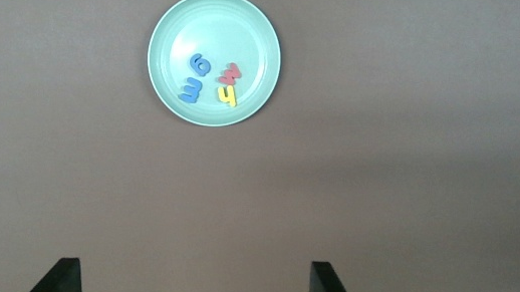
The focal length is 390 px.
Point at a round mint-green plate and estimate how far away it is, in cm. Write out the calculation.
Position in the image: (219, 26)
Opposite edges: (148, 59), (280, 59)
Apparent span = 280 - 148 = 132 px
Physical span ~ 19.9 cm
Distance from the camera = focal length * physical span / apparent span = 390 * 19.9 / 132 = 58.8 cm
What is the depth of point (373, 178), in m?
0.640
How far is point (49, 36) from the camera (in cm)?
59.9
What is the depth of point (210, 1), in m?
0.576
